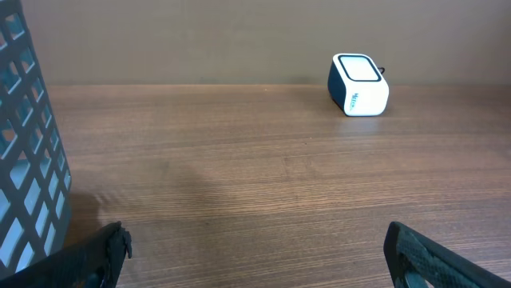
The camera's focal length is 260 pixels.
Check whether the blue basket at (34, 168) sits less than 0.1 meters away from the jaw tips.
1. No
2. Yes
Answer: 1
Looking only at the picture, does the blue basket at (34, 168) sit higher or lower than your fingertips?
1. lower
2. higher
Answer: 2
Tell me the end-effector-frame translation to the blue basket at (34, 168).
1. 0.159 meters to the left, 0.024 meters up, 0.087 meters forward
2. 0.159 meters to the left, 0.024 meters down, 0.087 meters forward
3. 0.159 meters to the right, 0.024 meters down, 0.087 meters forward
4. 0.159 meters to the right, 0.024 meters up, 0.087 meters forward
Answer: 2
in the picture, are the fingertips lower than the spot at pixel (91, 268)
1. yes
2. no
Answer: 2
